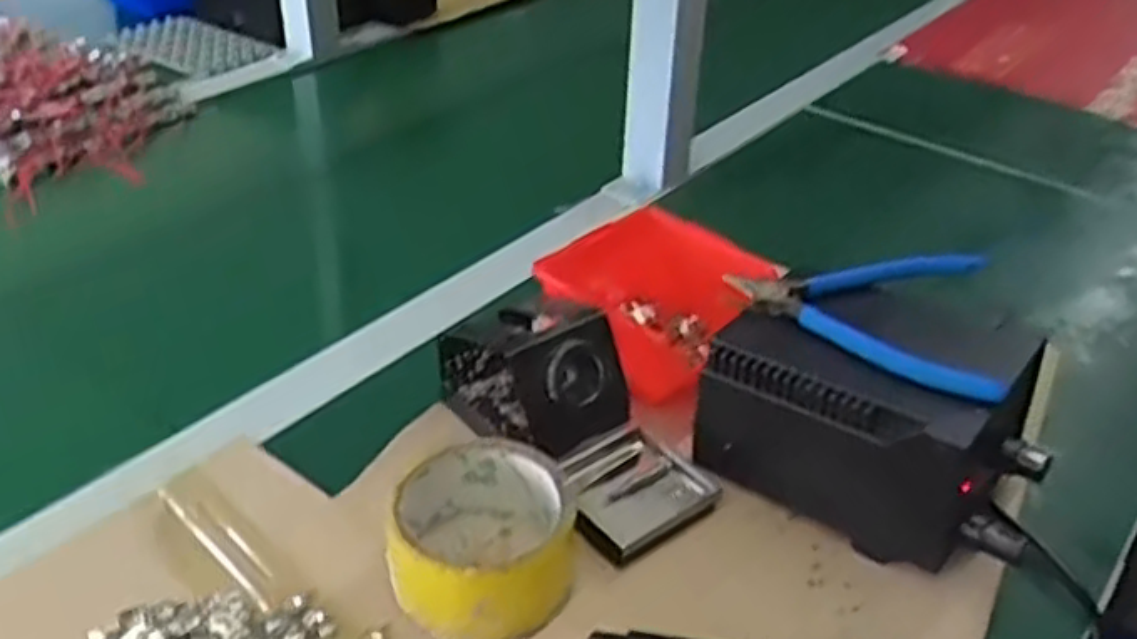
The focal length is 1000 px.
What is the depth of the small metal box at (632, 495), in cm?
52.1
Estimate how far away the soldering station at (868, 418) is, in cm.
52.7
